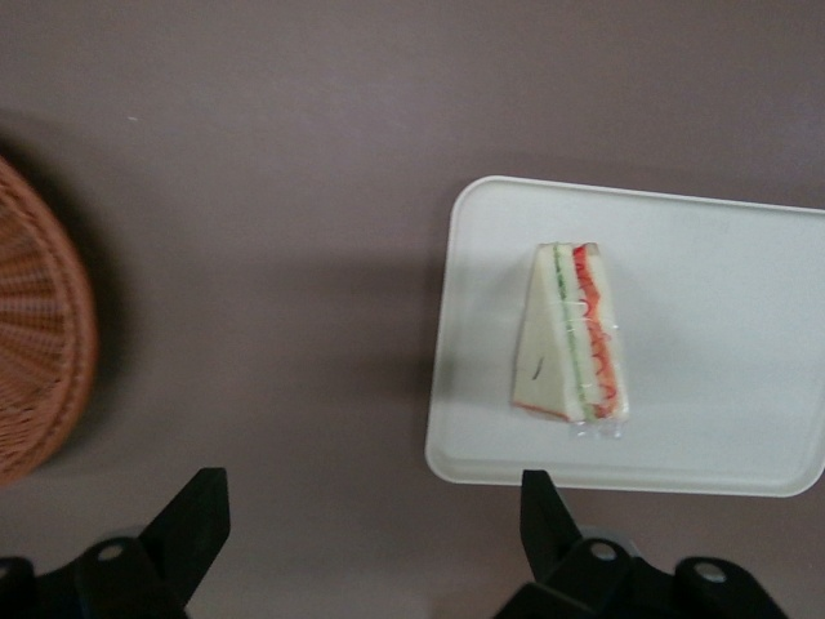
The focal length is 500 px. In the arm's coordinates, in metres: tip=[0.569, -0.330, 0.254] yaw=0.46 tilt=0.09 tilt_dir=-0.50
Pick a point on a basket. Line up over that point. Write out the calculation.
Basket: pixel (47, 308)
Where the gripper would land: (383, 307)
Gap right in the image ≈ -0.257 m
Gap up in the image ≈ 0.008 m
Image right, in the arm's axes = (cos(yaw), sin(yaw)) = (cos(0.46), sin(0.46)) = (0.896, 0.444)
Image up, in the arm's axes = (-sin(yaw), cos(yaw)) = (-0.444, 0.896)
Move = gap right × image right + gap up × image up = -0.257 × (0.896, 0.444) + 0.008 × (-0.444, 0.896) = (-0.234, -0.107) m
Goal = tip + move = (0.569, -0.330) + (-0.234, -0.107) = (0.335, -0.437) m
Distance to move = √((-0.234)² + (-0.107)²) = 0.257 m
Lined up to begin with (within 0.02 m)? 0.257 ≥ 0.02, so no
